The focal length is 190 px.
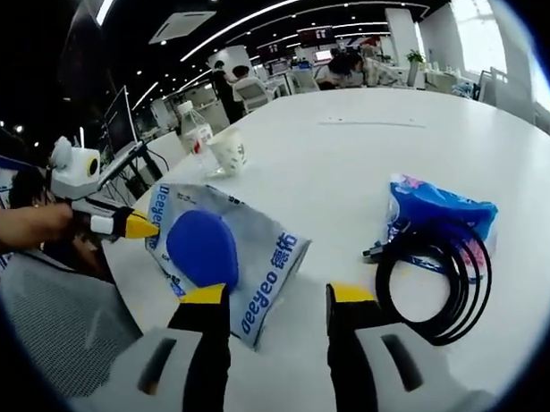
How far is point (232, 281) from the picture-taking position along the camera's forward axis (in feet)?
0.480

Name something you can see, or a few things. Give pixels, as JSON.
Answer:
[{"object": "blue packet", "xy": [443, 214]}, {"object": "coiled black cable", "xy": [434, 281]}]

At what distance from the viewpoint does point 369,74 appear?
1593mm

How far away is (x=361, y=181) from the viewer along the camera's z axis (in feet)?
0.807

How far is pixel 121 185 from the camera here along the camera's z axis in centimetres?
128.8

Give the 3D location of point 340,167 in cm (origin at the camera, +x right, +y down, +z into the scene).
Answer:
(10.5, -6.2, 28.8)

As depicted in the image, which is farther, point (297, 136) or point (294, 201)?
point (297, 136)

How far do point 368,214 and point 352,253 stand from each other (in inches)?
2.22

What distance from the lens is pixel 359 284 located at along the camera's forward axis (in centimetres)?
14.4

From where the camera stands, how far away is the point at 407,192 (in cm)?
15.9

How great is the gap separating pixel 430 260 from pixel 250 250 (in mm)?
169

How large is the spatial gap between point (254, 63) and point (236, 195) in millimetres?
5754

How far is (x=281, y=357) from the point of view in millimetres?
115

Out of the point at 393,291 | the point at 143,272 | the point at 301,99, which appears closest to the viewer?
the point at 393,291

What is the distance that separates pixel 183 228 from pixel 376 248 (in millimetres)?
198

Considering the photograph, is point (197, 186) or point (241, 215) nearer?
point (241, 215)

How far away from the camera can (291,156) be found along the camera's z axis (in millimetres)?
364

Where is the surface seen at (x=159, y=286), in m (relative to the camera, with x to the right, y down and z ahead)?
(-0.158, 0.111, 0.207)
